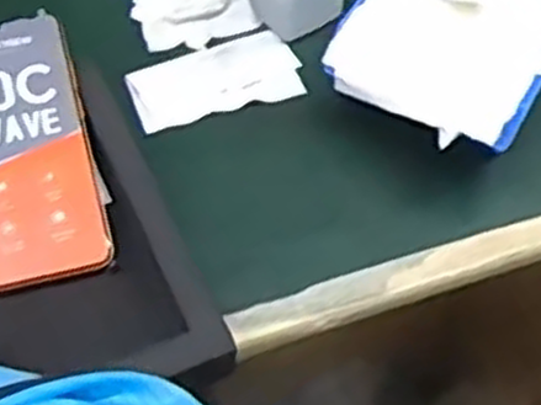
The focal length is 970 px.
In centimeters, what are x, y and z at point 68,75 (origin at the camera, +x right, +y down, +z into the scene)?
(-12.0, -7.5, 56.5)

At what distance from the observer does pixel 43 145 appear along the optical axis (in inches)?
21.45

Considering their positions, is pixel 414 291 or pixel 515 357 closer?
pixel 414 291

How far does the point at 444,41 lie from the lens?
574 mm

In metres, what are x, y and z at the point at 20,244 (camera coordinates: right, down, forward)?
(-0.137, 0.023, 0.524)

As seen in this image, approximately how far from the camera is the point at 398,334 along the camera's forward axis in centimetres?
107.3

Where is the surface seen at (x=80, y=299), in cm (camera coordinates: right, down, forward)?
(-10.2, 5.2, 51.5)

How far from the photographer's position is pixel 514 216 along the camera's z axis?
0.590 metres

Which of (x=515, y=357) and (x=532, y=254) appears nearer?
(x=532, y=254)

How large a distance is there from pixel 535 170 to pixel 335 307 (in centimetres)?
16.8

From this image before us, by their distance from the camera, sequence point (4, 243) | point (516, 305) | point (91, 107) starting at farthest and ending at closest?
point (516, 305)
point (91, 107)
point (4, 243)

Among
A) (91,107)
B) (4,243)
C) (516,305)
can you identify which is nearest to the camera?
(4,243)

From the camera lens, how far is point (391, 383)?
109.0 centimetres

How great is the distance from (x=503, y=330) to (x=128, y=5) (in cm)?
60.0

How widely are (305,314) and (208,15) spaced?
226 millimetres

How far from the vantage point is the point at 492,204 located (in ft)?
1.941

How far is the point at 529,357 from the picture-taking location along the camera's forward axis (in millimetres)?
1057

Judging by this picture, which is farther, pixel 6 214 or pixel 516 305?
pixel 516 305

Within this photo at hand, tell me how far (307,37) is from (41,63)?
0.596 feet

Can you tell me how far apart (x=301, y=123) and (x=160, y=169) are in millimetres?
95

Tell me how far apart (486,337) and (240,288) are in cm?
59.0

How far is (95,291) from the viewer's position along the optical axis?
1.702 feet

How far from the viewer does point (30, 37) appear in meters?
0.570
